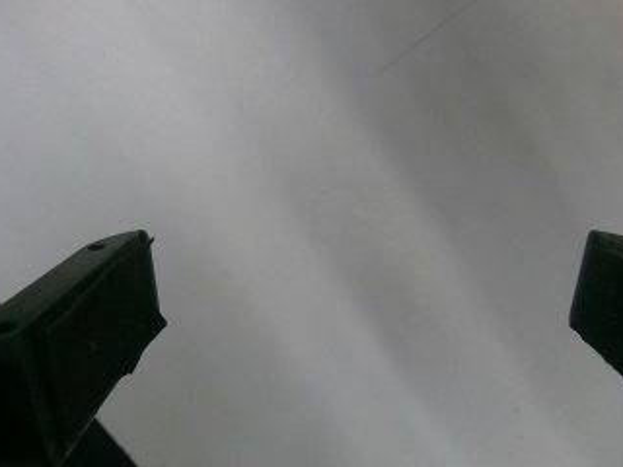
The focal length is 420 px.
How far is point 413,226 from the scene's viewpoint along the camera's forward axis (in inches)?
7.92

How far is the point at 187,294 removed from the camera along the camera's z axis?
0.209m

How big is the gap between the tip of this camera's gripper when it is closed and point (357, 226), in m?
0.091

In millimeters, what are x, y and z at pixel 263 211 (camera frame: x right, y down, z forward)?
(-22, -11, 203)

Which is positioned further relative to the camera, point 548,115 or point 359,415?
point 359,415

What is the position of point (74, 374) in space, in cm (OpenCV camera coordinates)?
(-3.6, 2.1, 6.5)

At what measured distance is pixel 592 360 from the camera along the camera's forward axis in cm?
20.5

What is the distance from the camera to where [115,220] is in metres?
0.205

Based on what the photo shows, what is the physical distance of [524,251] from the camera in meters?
0.200

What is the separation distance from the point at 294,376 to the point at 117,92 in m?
0.160

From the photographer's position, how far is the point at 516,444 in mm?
213

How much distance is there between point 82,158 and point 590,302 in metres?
0.208

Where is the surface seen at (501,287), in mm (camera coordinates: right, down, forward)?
(93, 26, 203)

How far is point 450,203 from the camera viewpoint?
0.653 ft

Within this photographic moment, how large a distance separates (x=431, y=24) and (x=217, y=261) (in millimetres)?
149

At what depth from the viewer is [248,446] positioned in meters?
0.217

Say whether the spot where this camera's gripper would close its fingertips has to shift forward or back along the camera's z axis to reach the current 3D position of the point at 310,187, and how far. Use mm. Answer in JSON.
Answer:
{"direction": "forward", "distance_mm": 89}

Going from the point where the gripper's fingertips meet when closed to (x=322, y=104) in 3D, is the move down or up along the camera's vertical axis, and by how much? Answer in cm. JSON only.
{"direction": "up", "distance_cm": 6.6}

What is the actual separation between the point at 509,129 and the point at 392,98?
0.186 feet

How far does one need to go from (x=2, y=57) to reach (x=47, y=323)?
7.68 inches

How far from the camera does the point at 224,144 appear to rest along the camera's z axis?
200 millimetres

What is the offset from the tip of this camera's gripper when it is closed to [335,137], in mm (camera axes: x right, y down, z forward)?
(-2, -51, 86)

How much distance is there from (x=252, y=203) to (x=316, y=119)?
0.162 feet
